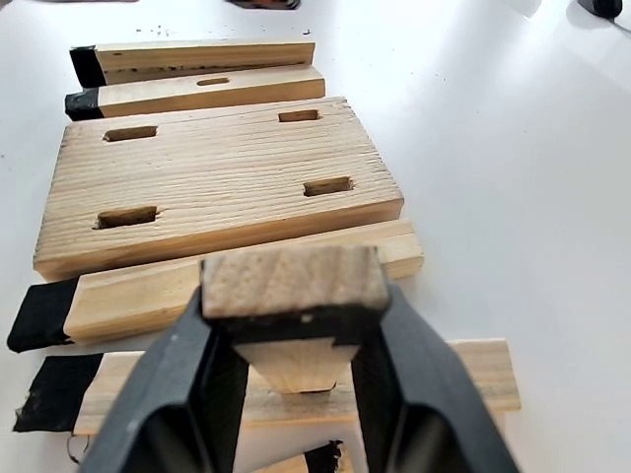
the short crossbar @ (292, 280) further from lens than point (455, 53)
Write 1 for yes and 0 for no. 0
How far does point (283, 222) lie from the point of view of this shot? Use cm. Looks like 18.4 centimetres.
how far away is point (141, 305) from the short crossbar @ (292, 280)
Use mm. Estimated: 122 millimetres.
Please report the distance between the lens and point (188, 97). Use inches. I'd estimate 10.2 inches.
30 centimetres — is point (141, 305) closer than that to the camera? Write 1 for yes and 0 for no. 1
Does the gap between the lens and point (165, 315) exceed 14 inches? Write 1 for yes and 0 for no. 0
